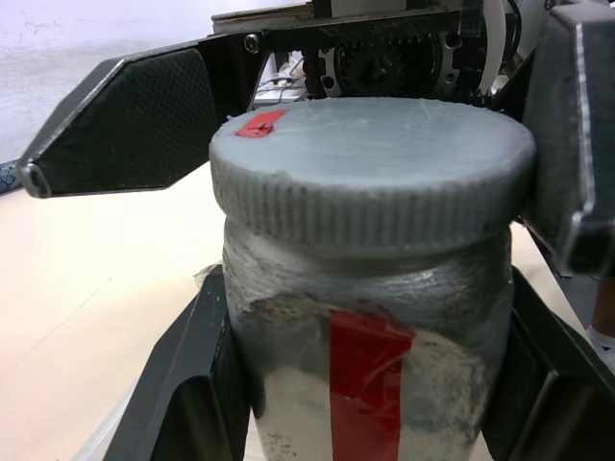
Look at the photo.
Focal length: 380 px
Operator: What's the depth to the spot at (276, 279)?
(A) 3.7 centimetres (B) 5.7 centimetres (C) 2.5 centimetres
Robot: (B)
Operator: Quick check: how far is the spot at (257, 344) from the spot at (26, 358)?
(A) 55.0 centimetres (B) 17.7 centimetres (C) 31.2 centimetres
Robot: (C)
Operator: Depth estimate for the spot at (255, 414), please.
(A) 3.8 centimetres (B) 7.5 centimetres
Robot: (B)
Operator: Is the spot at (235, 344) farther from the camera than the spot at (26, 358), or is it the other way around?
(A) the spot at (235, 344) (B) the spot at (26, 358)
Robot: (B)
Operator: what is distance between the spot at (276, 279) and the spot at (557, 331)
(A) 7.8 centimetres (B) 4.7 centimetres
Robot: (B)
